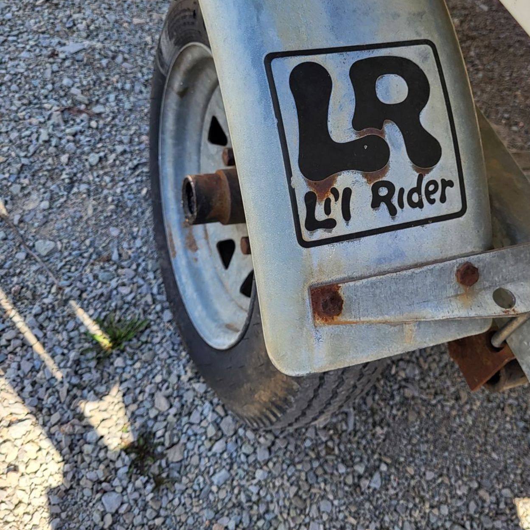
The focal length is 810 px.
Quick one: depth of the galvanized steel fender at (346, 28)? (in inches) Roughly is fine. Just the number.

27

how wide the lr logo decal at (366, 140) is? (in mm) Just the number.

162

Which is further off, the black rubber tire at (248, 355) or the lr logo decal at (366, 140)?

black rubber tire

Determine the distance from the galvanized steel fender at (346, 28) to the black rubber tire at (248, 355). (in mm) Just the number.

349

